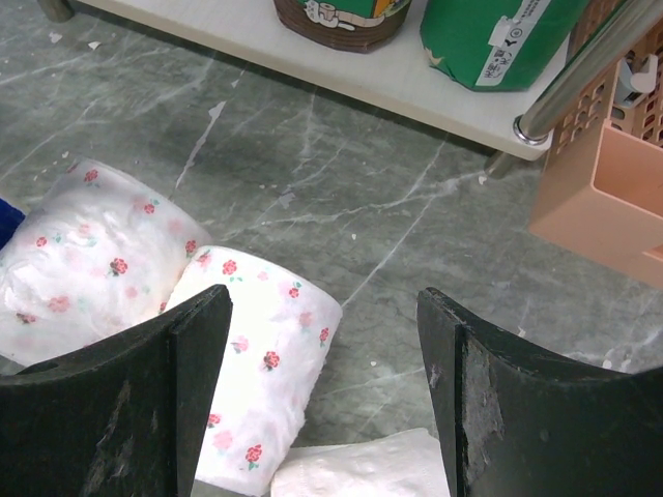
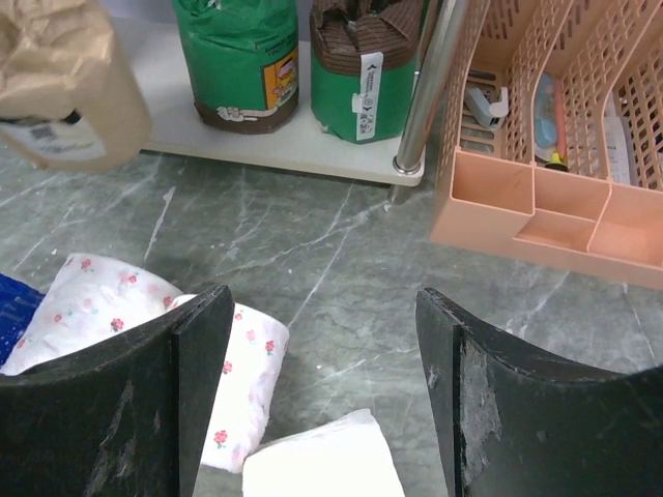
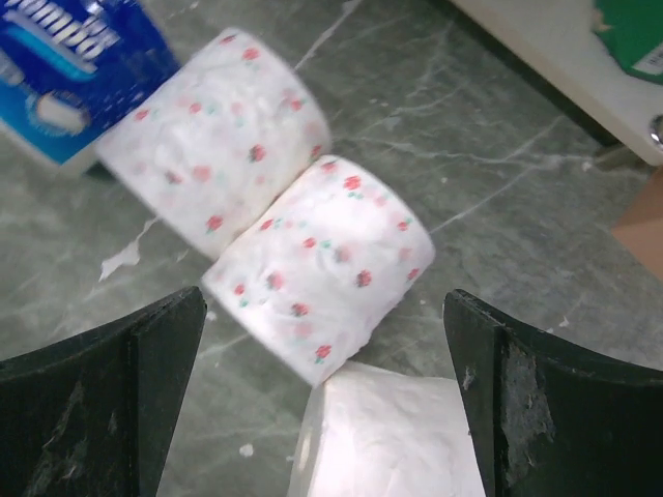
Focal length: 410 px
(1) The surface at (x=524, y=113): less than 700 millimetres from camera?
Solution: yes
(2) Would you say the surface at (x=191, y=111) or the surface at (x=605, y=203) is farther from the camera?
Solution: the surface at (x=605, y=203)
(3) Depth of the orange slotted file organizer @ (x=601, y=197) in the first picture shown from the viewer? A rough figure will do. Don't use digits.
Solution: two hundred ninety-nine millimetres
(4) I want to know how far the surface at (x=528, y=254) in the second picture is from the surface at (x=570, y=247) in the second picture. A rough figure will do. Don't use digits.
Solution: forty-eight millimetres
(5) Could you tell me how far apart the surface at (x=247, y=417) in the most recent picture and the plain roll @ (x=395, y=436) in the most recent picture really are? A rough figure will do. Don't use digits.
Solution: one hundred thirty-six millimetres
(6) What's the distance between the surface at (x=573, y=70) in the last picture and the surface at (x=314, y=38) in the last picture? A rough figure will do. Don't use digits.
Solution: two hundred thirteen millimetres
